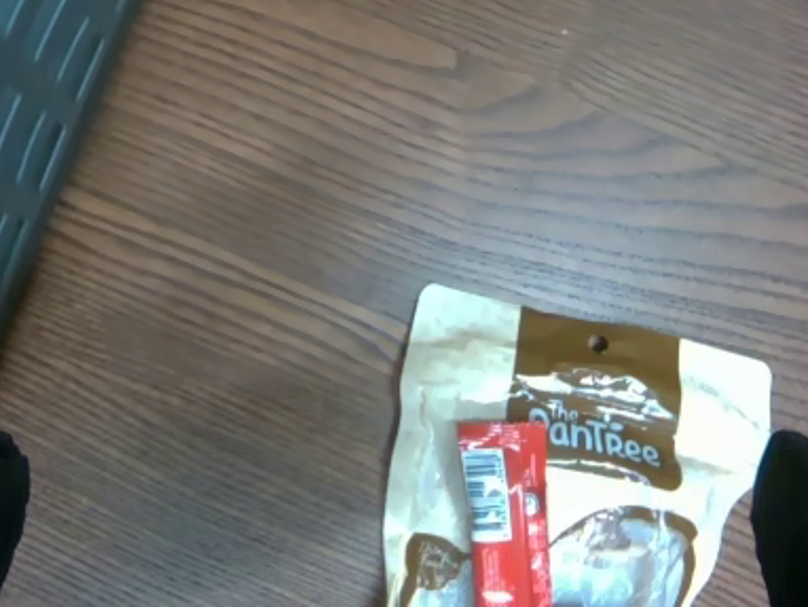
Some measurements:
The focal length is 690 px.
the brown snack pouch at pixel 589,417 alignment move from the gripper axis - right: 8 centimetres; down: 12 centimetres
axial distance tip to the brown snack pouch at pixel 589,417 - 14 centimetres
